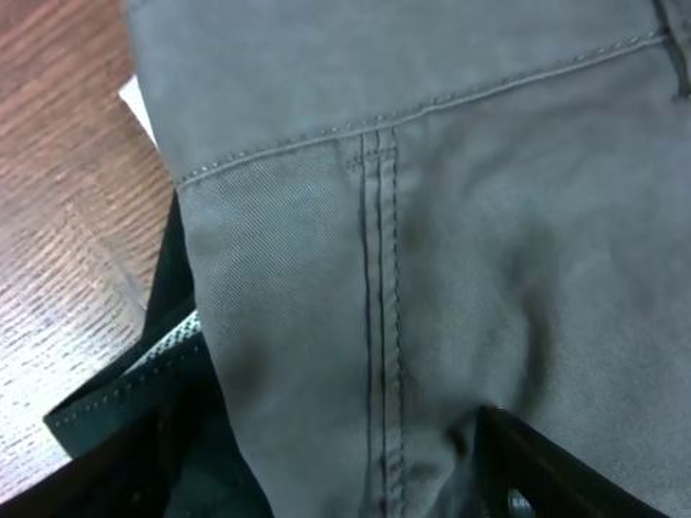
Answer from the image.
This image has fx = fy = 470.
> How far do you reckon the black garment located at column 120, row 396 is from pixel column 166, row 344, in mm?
16
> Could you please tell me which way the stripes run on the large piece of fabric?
The large piece of fabric isn't striped; it is a plain colour with stitched seams.
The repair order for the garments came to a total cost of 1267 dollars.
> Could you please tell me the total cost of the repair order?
1267 dollars
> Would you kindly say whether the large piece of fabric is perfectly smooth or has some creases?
It has some creases, especially towards the lower right.
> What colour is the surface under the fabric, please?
Brown, with a wood grain
